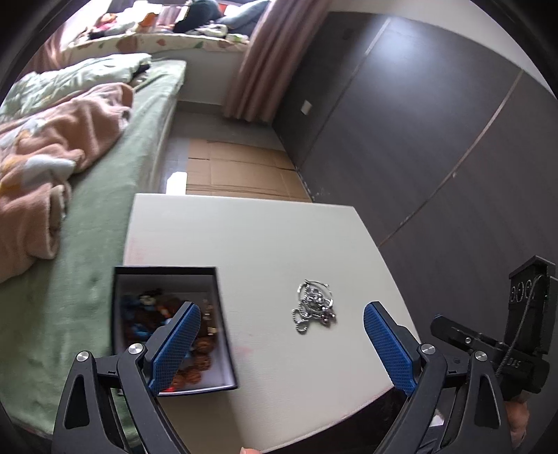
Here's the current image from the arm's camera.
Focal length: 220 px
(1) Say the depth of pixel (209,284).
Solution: 8.3 inches
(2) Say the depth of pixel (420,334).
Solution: 23.9 inches
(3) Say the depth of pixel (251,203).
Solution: 14.1 inches
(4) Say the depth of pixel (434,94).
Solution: 19.3 inches
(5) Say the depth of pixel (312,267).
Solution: 12.8 inches
